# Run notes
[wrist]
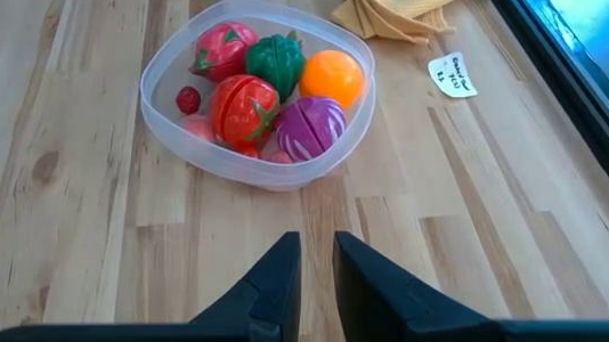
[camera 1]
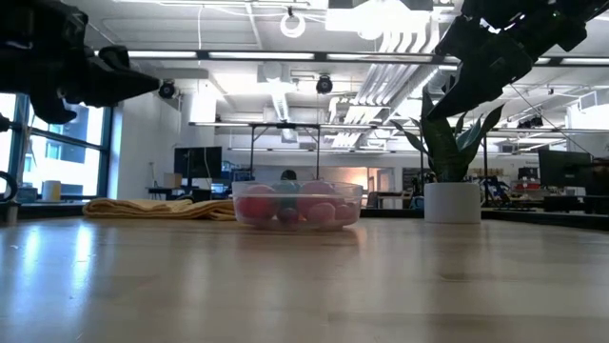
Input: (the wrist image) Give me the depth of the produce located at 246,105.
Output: Around 271 millimeters.
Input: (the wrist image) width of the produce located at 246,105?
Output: Around 47 millimeters.
